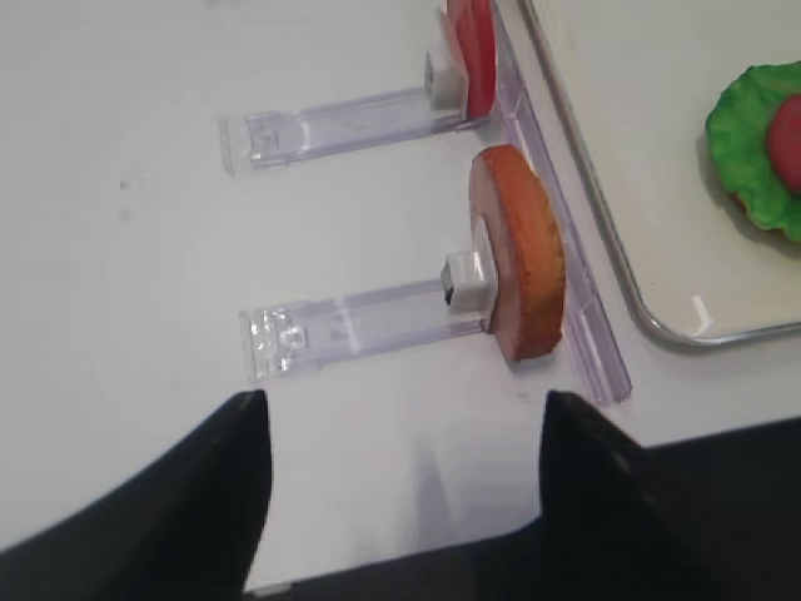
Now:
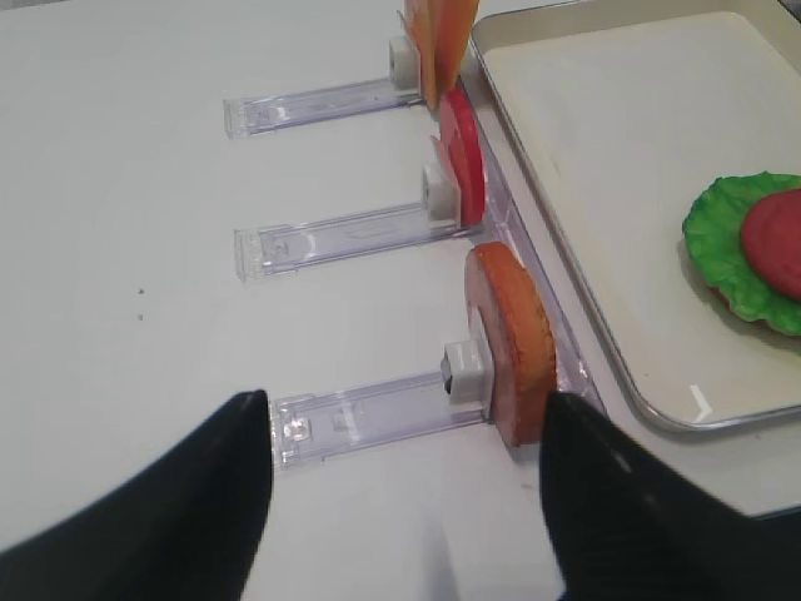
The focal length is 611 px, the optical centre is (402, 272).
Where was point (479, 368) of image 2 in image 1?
[482, 281]
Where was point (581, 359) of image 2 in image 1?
[586, 267]
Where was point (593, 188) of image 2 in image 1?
[613, 75]
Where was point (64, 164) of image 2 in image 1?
[27, 36]
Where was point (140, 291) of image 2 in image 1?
[121, 184]
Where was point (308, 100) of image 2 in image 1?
out of view
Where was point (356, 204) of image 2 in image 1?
[351, 90]
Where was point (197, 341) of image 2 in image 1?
[185, 240]
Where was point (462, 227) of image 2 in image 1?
[468, 118]
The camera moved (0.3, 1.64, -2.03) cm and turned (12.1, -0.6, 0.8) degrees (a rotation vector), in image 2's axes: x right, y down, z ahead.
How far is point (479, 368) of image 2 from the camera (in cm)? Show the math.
In image 1: (482, 281)
Lens distortion: small
Without the rotation = (482, 281) rotated by (-12.1, 0.6, -0.8) degrees = (492, 411)
Disparity in y = 411 - 368 = 43 px
Pixels from centre = 411 - 272 = 139 px
Depth = (focal length * move down - pixels from centre * move ahead) / disparity = (611 * 1.64 - 139 * (-2.03)) / 43 = (1002.04 - (-282.17)) / 43 = 1284.21 / 43 = 29.9 cm
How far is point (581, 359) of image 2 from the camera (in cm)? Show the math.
In image 1: (586, 267)
Lens distortion: small
Without the rotation = (586, 267) rotated by (-12.1, 0.6, -0.8) degrees = (598, 395)
Disparity in y = 395 - 359 = 36 px
Pixels from centre = 395 - 272 = 123 px
Depth = (focal length * move down - pixels from centre * move ahead) / disparity = (611 * 1.64 - 123 * (-2.03)) / 36 = (1002.04 - (-249.69)) / 36 = 1251.73 / 36 = 34.8 cm
